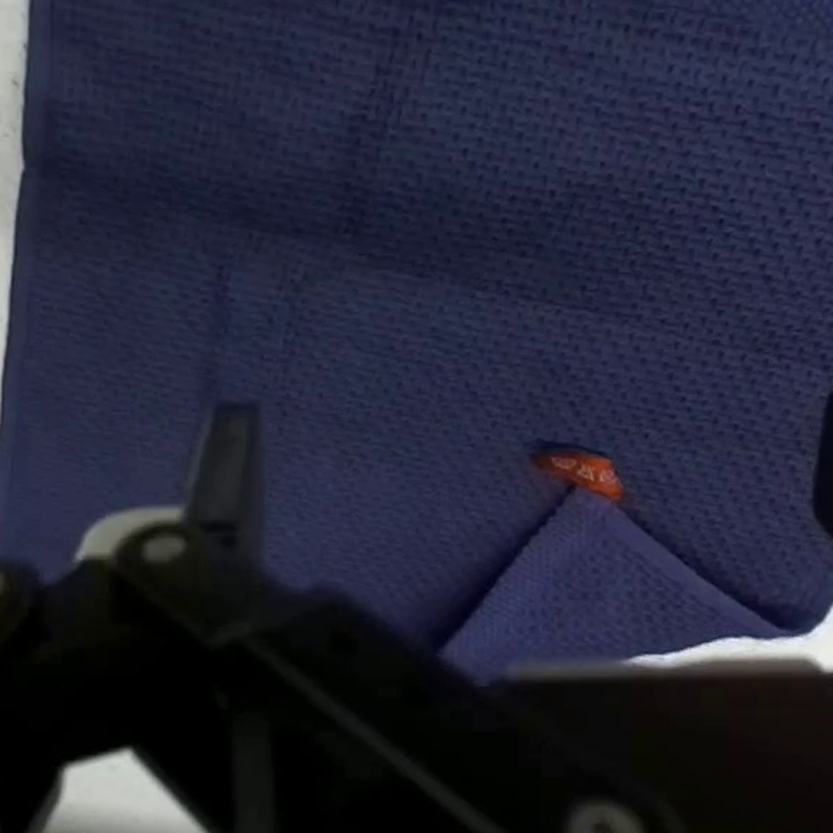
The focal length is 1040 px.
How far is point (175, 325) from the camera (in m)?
0.383
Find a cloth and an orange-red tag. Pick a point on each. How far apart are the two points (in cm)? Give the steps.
Cloth: at (503, 185), depth ≈ 33.4 cm
Orange-red tag: at (573, 463), depth ≈ 38.8 cm
Gap across the image ≈ 10.3 cm
Depth gap = 38.8 - 33.4 = 5.4 cm
Straight-line distance = sqrt(gap across the image^2 + depth gap^2) = sqrt(10.3^2 + 5.4^2) = 11.6 cm
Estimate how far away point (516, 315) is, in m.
0.361
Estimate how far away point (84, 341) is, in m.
0.393
